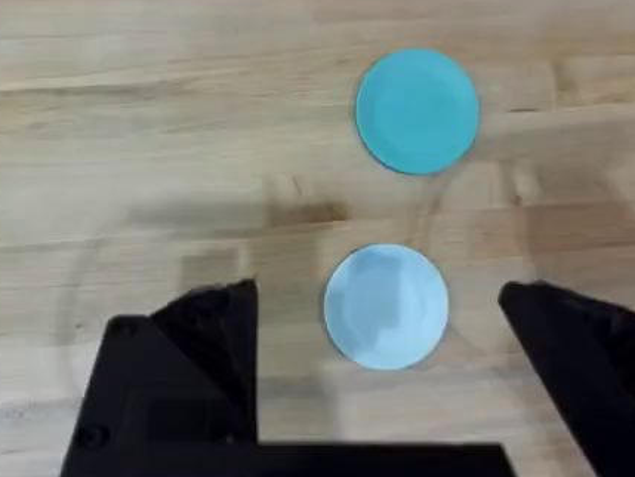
Q1. Guess how far the teal plate located at 418,108 is from the lens.
A1. About 51.4 cm.

Q2. Could you estimate how far the pale sky blue plate located at 384,307 is from the camera?
A2. Looks like 50.1 cm.

Q3. Checking: how far is the surface at 56,251 from my camera right now?
A3. Somewhere near 45.6 cm.

Q4. Distance, the pale sky blue plate located at 384,307 to the surface at 159,67?
A4. Estimated: 29.8 cm.

Q5. Estimate the distance from the camera to the surface at 466,345.
A5. Depth: 51.9 cm.

Q6. Please report the distance between the lens and the surface at 144,43.
A6. Estimated at 47.7 cm.

Q7. What's the 3D distance the surface at 225,74 to the teal plate located at 418,108?
A7. Roughly 17.9 cm in a straight line.

Q8. In this picture, how far from the camera is the surface at 225,74?
A8. The surface at 225,74 sits about 48.8 cm away.

